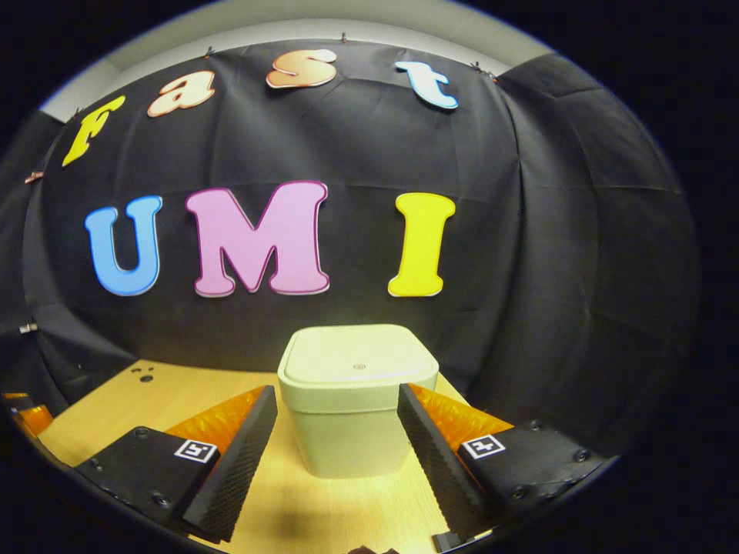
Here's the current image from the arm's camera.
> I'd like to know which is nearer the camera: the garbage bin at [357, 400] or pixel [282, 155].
The closer one is the garbage bin at [357, 400].
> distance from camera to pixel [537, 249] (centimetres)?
The camera is 62.6 centimetres from pixel [537, 249].
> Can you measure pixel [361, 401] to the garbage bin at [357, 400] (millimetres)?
5 millimetres
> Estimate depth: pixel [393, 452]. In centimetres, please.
That's 27.2 centimetres.
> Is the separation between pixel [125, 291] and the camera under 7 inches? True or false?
False
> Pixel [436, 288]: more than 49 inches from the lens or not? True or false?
False
